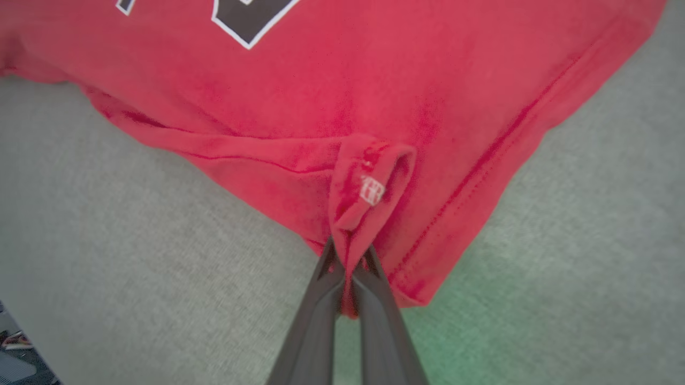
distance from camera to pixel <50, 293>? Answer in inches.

5.7 inches.

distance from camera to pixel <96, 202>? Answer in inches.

5.5 inches.

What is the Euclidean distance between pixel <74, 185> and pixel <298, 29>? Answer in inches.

6.0 inches.

